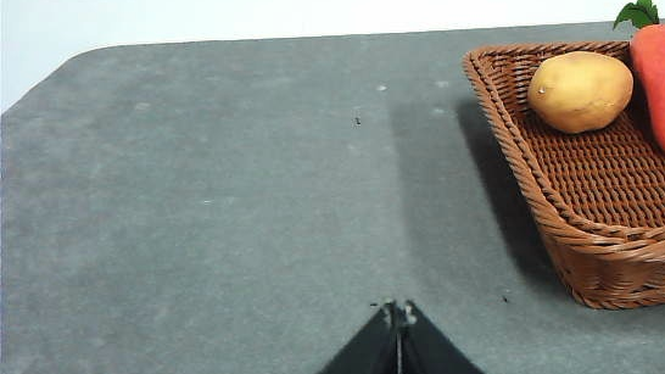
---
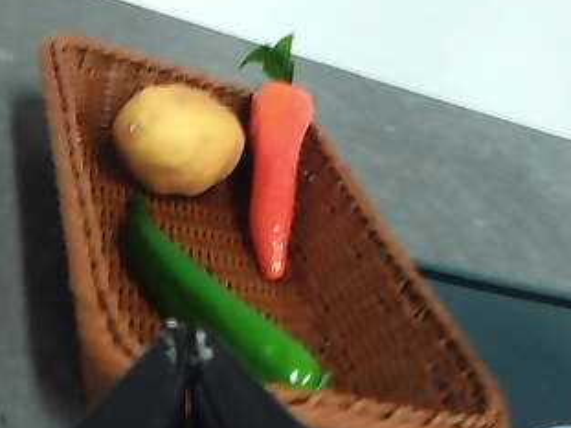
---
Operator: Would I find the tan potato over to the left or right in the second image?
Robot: Left
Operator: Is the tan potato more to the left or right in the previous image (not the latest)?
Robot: Right
